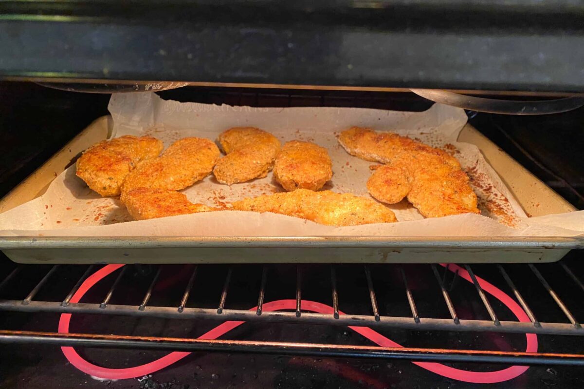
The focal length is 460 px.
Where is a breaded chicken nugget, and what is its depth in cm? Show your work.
Position in the image: (320, 207)
Edges: (233, 203), (394, 214)
Size in pixels = √((394 − 233)² + (214 − 203)²) = 161 px
Real size ≈ 15.2 cm
Distance from the camera = focal length × real size ÷ size in pixels = 460 × 15.2 ÷ 161 = 43.4 cm
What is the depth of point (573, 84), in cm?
21.4
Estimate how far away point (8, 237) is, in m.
0.338
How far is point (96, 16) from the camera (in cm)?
20.9
